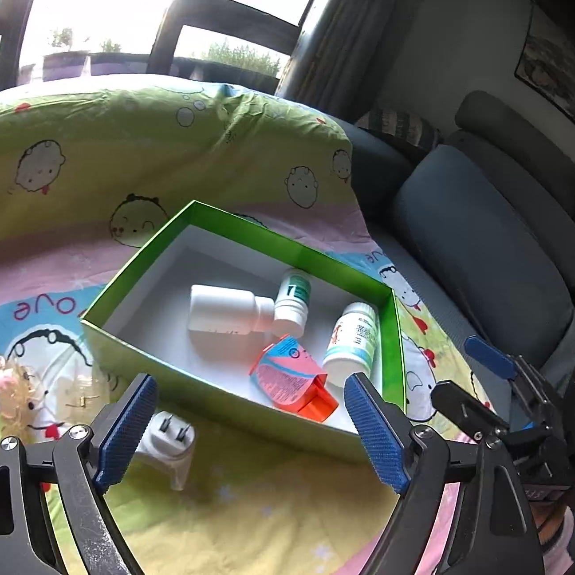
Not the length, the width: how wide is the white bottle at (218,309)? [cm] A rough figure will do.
4 centimetres

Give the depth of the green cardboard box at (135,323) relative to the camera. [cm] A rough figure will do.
26 centimetres

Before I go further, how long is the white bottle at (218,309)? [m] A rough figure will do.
0.08 metres

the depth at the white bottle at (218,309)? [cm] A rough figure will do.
26 centimetres

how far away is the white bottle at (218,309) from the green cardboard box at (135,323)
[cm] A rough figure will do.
9 centimetres

